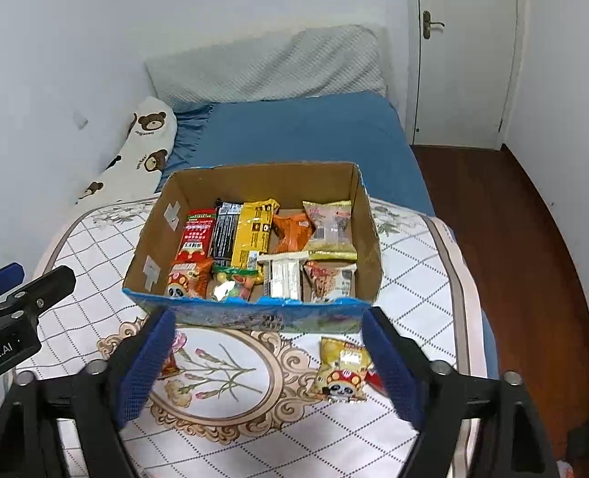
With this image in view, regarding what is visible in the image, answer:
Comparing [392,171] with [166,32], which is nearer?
[392,171]

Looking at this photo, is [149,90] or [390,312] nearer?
[390,312]

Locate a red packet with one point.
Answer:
[376, 382]

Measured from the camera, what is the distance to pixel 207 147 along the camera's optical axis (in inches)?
52.47

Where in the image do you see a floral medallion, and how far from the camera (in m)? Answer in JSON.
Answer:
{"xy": [224, 375], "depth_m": 0.366}

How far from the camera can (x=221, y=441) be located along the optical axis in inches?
12.53

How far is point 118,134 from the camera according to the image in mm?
1283

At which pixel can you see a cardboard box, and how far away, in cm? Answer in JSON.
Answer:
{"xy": [369, 239], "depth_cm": 38.5}

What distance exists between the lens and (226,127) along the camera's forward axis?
1.43 metres

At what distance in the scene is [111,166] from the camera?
1197 mm

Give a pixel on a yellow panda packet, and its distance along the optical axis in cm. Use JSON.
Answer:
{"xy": [342, 371], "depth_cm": 33.3}

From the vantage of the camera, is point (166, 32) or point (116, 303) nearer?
point (116, 303)

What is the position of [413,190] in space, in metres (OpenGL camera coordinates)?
(0.460, 0.180, -0.997)

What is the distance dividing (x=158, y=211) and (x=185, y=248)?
0.09 meters

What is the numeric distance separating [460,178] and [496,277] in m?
0.76

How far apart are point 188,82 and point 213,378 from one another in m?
1.77

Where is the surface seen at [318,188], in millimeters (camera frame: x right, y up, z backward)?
(43, 90, -494)

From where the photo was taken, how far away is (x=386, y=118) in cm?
131.6

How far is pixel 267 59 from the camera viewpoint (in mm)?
1415

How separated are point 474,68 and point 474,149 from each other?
2.230ft

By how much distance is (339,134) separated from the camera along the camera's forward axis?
4.129ft

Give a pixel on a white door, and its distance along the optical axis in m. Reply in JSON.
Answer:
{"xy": [464, 36], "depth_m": 1.168}
